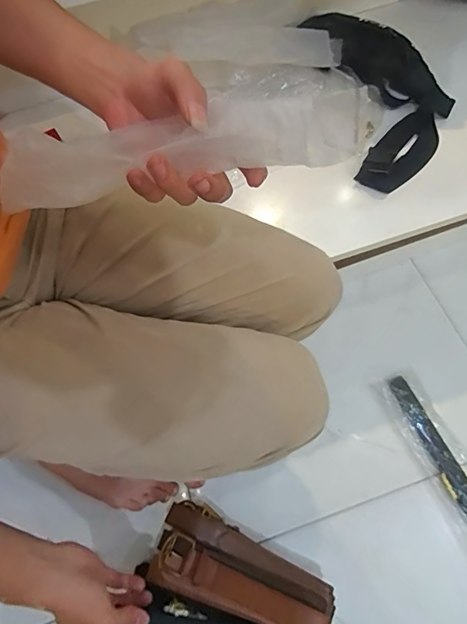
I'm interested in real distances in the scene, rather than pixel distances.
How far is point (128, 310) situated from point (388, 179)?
443 millimetres

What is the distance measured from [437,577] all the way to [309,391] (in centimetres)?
49.0

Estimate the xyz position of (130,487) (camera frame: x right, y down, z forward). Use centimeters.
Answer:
(-17.7, 29.1, 73.8)

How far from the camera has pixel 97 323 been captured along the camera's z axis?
41.5 cm

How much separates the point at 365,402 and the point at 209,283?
0.488 m

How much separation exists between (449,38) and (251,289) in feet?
2.327

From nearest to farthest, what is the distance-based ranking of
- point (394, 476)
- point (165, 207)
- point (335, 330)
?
1. point (165, 207)
2. point (394, 476)
3. point (335, 330)

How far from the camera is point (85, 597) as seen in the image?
1.578 feet

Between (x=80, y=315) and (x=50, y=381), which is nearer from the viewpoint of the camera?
(x=50, y=381)

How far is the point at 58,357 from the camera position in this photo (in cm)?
37.7

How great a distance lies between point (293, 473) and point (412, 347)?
0.339 meters

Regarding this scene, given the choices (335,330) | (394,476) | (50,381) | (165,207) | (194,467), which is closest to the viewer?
(50,381)

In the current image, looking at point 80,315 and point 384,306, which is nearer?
point 80,315

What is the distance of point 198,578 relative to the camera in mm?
623

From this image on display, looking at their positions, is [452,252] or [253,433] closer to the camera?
[253,433]

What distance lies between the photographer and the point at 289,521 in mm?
740

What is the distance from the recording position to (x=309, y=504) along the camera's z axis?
75.4 cm

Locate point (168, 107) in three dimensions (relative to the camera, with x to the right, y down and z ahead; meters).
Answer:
(-0.051, -0.161, 0.298)

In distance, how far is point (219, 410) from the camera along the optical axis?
0.385 metres

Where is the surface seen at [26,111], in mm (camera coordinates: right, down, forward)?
(-410, -397, 745)

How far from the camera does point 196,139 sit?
0.253 m

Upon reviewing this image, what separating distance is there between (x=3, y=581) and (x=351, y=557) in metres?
0.525

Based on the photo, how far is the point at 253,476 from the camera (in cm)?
77.5
